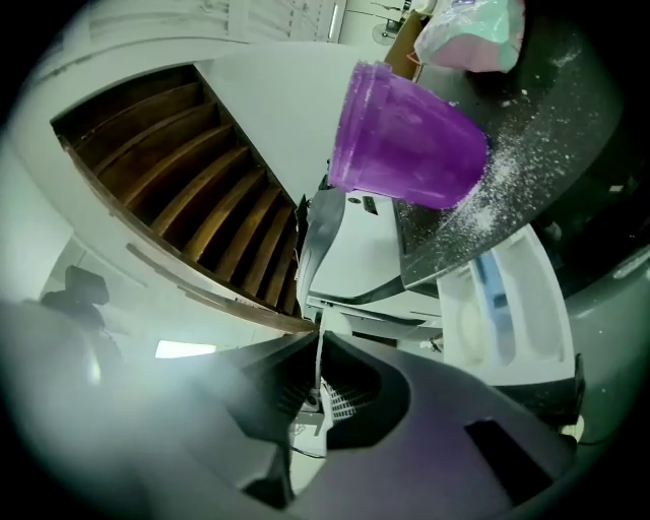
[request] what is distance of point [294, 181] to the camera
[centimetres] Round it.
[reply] 157 centimetres.
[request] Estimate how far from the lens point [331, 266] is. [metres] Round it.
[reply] 0.50 metres.
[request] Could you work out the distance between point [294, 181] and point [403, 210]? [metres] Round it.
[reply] 1.55 metres.
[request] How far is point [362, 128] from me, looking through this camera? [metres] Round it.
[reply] 0.11 metres.
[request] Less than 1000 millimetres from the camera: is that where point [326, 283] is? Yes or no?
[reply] Yes.
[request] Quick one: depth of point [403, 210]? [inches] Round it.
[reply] 12 inches.
